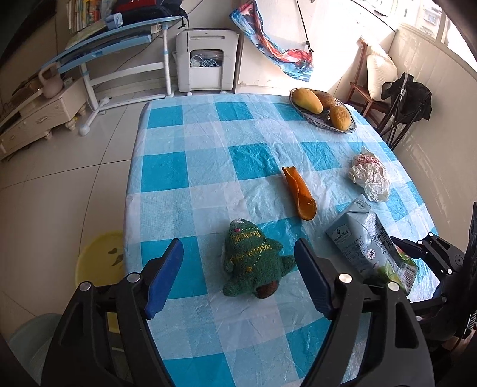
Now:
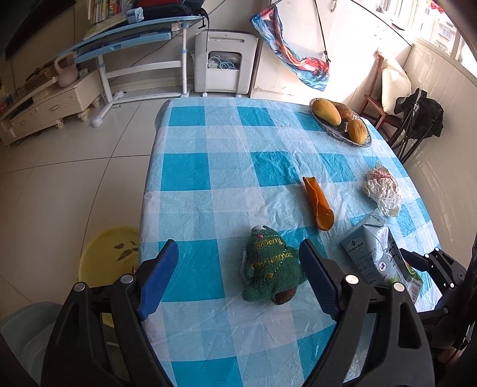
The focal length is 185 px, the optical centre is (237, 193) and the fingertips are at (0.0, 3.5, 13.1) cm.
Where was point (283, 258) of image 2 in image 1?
[262, 251]
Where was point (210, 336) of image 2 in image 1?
[195, 333]
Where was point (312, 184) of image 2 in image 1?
[292, 174]
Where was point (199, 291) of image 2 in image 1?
[182, 289]
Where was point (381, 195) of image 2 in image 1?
[367, 180]
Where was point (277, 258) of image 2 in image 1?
[255, 251]
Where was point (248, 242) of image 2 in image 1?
[227, 237]
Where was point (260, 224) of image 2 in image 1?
[238, 218]
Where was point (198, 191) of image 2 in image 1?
[177, 189]
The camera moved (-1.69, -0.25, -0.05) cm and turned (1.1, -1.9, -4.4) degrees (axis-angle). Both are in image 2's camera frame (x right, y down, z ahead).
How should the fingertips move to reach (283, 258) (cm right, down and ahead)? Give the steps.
Same point in image 1: (262, 251)
Lens distortion: too large to triangulate
Estimated depth ≈ 13.9 cm
Right of the camera ≈ 3.7 cm
Down from the camera ≈ 5.3 cm
From the fingertips = (right, down, depth) - fingertips = (3.7, 5.3, 13.9) - (0.0, 3.5, 13.1) = (3.7, 1.8, 0.8) cm
Between the fingers? no
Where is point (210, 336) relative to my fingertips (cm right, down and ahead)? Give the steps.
Same point in image 1: (195, 333)
Lens distortion: too large to triangulate
Estimated depth ≈ 11.6 cm
Right of the camera ≈ -2.2 cm
Down from the camera ≈ 11.8 cm
From the fingertips = (right, down, depth) - fingertips = (-2.2, 11.8, 11.6) - (0.0, 3.5, 13.1) = (-2.2, 8.3, -1.5) cm
Between the fingers? no
